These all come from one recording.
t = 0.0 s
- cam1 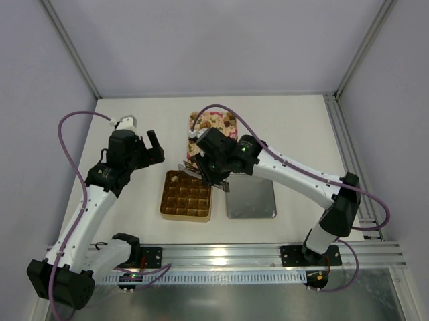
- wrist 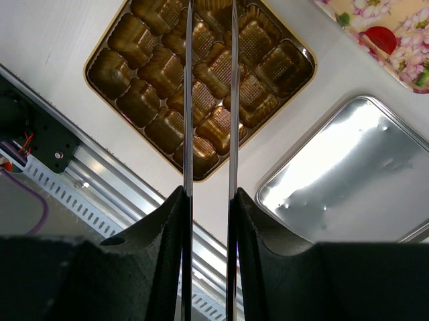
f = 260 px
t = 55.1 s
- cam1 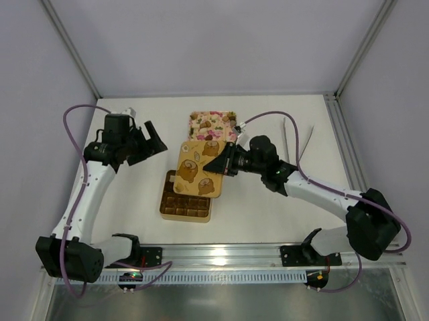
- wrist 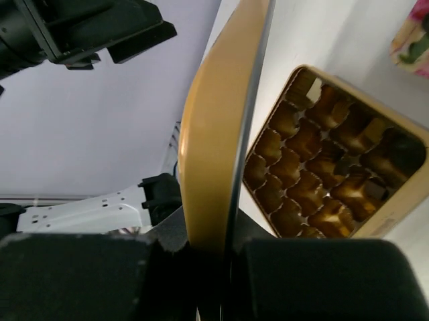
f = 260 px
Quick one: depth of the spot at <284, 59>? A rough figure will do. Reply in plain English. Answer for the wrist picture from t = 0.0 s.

The distance from the camera to the spot at <284, 59> comes out to 0.27 m.

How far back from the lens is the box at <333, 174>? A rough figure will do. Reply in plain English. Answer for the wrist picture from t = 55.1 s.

The box at <333, 174> appears at a camera distance of 0.28 m.

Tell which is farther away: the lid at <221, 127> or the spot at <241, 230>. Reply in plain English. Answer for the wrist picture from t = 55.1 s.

Between the spot at <241, 230> and the lid at <221, 127>, the one that lies farther from the camera is the spot at <241, 230>.

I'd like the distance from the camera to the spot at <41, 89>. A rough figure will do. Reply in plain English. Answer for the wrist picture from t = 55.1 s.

The distance from the camera to the spot at <41, 89> is 0.59 m.

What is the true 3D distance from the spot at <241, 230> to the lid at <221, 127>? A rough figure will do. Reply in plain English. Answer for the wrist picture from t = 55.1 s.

distance from the spot at <241, 230> to the lid at <221, 127> is roughly 0.04 m

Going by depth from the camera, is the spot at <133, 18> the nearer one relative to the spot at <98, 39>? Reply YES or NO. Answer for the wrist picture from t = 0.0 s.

YES

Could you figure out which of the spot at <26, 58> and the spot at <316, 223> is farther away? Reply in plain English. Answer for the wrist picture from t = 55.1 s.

Comparing how far the spot at <26, 58> and the spot at <316, 223> are from the camera, the farther is the spot at <316, 223>.

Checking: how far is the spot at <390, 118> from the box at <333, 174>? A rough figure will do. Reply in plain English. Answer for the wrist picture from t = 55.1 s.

distance from the spot at <390, 118> to the box at <333, 174> is roughly 0.08 m

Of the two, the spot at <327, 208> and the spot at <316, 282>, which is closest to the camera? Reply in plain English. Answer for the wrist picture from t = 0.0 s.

Between the spot at <327, 208> and the spot at <316, 282>, the one that comes first in depth is the spot at <316, 282>.

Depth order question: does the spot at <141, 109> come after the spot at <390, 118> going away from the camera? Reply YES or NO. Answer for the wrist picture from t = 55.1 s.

YES

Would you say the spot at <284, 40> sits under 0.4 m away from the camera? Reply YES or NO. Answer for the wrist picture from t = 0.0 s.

YES

